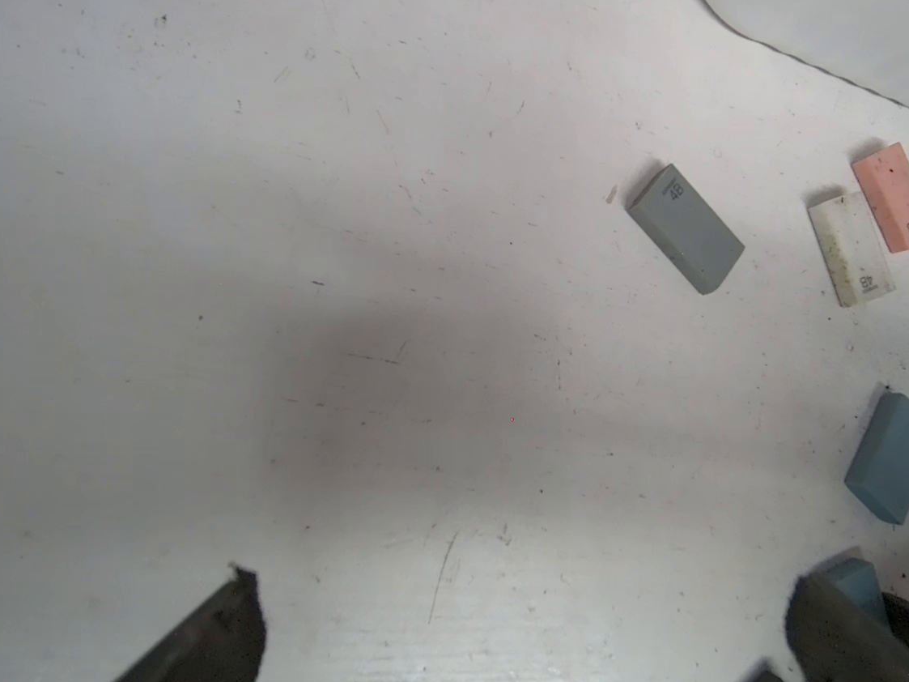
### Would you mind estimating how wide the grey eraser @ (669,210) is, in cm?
The physical width of the grey eraser @ (669,210) comes out to 2.6 centimetres.

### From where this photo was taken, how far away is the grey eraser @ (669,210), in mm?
Looking through the camera, the grey eraser @ (669,210) is about 209 millimetres away.

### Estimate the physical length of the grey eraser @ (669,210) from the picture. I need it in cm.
Along its longest axis, the grey eraser @ (669,210) measures 4.5 centimetres.

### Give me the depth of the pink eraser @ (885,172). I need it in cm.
From the lens, the pink eraser @ (885,172) is about 25.1 centimetres away.

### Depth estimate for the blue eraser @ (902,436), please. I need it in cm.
From where the picture was taken, the blue eraser @ (902,436) is about 22.6 centimetres away.

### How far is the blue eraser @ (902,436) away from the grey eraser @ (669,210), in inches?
The estimated distance from the grey eraser @ (669,210) to the blue eraser @ (902,436) is 5.3 inches.

